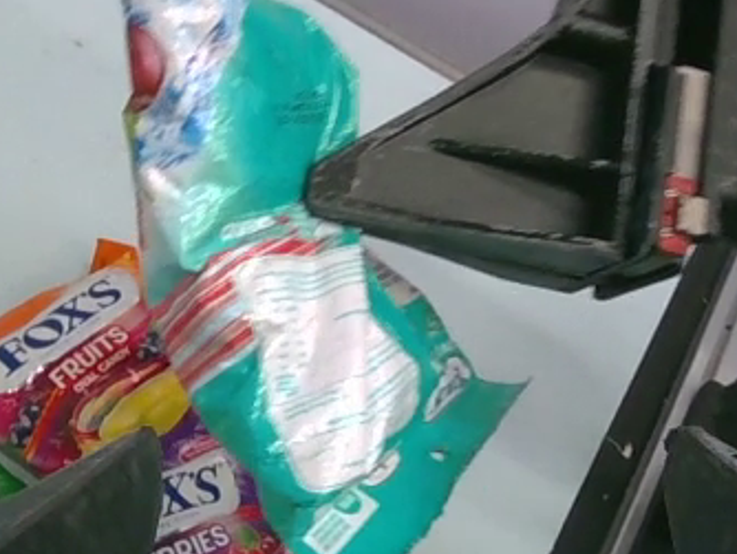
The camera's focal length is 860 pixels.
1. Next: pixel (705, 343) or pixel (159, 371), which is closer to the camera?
pixel (159, 371)
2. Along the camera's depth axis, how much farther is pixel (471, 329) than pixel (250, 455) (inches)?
15.6 in
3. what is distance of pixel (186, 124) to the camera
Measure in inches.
7.5 in
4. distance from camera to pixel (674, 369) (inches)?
23.7 in
